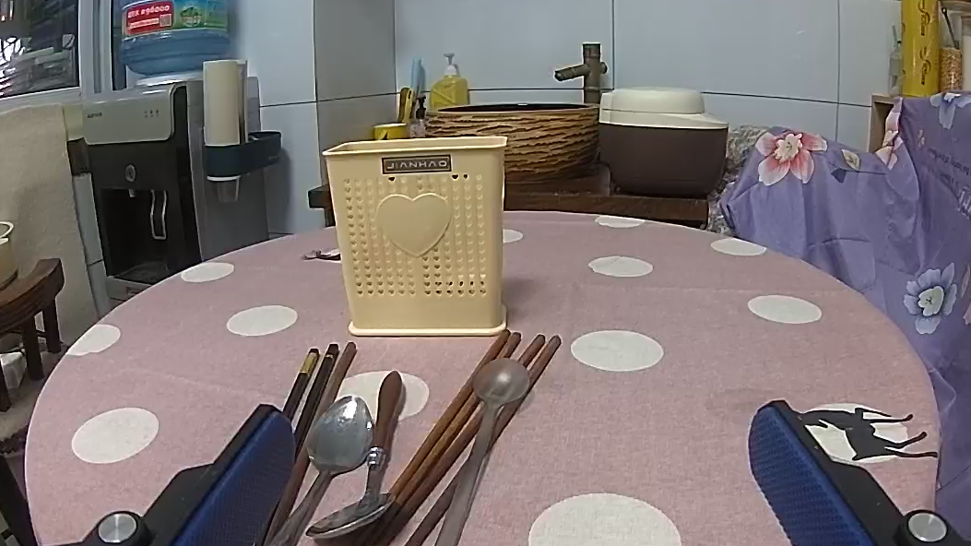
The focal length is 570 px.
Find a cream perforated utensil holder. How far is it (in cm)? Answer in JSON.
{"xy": [419, 206], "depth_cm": 42.6}
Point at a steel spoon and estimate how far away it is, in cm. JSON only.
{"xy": [342, 434], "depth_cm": 29.9}
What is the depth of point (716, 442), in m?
0.308
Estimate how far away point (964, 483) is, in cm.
55.6
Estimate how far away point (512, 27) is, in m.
1.390
